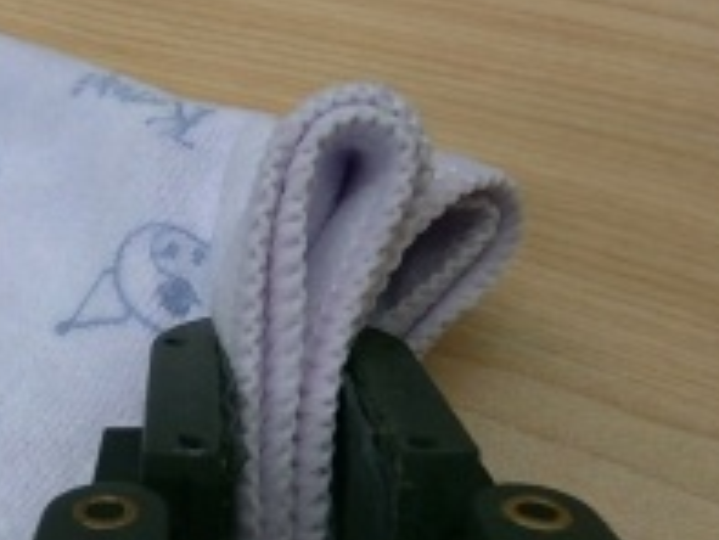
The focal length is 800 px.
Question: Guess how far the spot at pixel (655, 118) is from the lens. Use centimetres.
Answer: 15.7cm

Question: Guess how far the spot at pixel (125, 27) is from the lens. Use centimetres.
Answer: 18.7cm

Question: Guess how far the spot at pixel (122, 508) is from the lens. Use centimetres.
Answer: 6.5cm

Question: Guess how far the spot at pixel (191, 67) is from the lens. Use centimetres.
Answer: 17.7cm

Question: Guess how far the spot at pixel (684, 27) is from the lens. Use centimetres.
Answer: 16.9cm

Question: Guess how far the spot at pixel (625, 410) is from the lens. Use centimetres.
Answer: 12.6cm

